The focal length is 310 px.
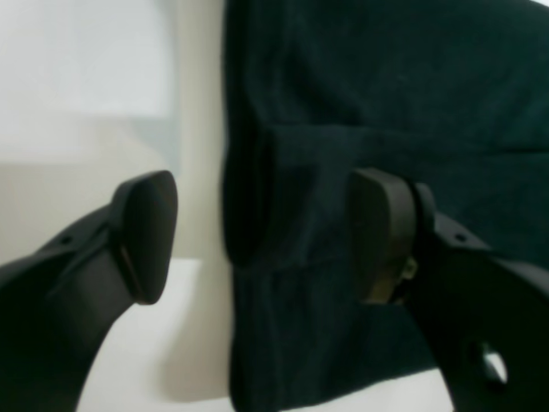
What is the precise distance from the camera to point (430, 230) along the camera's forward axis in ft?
0.256

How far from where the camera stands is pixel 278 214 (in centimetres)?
14.1

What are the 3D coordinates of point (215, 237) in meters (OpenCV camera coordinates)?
(-0.026, 0.014, 0.138)

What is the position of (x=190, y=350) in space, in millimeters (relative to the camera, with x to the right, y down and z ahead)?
(-39, 67, 143)

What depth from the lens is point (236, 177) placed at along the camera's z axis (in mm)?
137

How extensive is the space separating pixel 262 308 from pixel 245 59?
0.361ft

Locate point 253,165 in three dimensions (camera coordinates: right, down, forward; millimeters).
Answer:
(-9, -18, 136)

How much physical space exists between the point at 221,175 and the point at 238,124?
0.076 feet

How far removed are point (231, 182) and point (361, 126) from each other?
71 millimetres

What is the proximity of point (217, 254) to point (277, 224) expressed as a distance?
31mm

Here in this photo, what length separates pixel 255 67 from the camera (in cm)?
13.2

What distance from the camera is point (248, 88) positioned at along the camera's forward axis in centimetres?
13.0

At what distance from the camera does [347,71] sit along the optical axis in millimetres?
155

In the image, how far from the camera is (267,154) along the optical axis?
13.6cm

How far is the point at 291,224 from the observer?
14.2 cm

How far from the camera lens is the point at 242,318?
0.471 feet

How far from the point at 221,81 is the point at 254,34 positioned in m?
0.024

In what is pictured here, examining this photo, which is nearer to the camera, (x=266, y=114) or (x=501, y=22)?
(x=266, y=114)

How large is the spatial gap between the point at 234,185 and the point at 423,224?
8.1 cm
